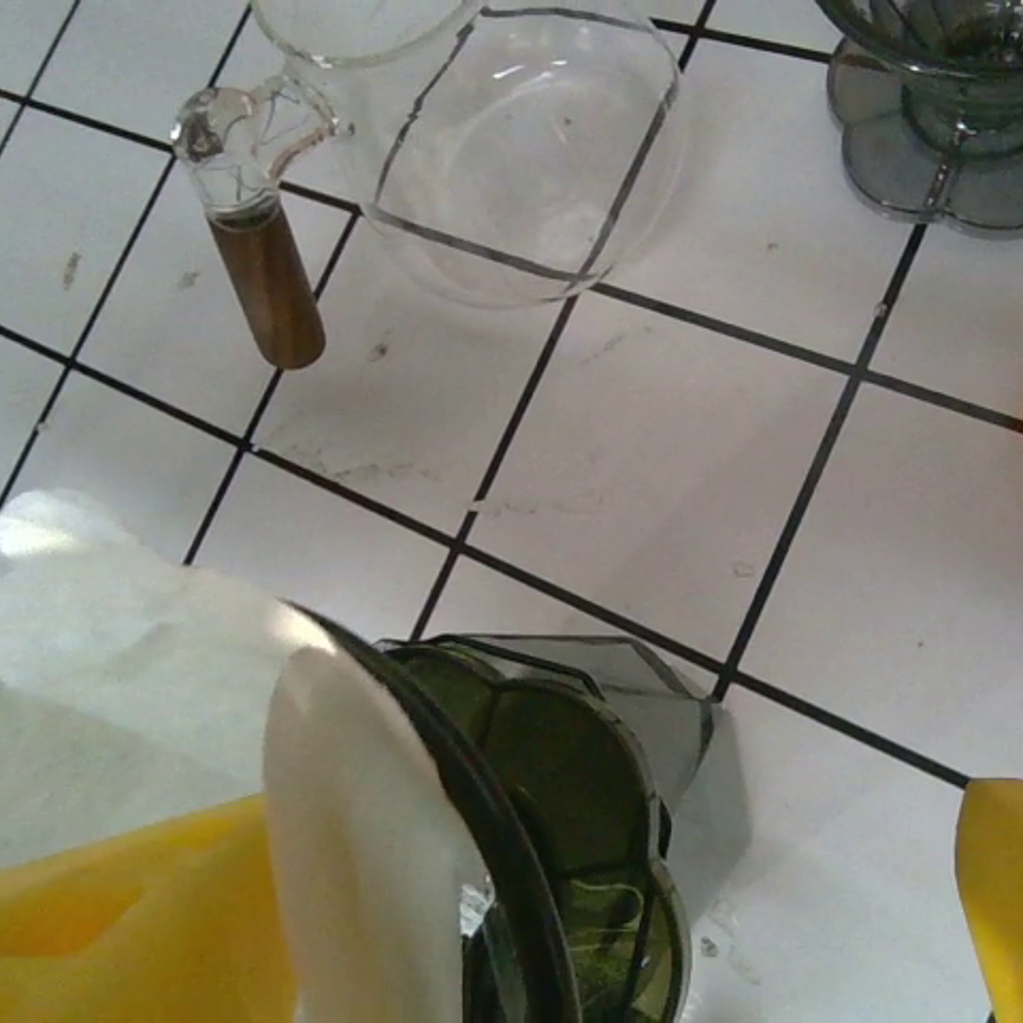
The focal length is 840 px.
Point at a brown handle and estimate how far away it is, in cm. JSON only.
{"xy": [256, 244], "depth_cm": 23.0}
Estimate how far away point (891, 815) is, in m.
0.233
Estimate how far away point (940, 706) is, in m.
0.235
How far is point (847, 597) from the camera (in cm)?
24.7
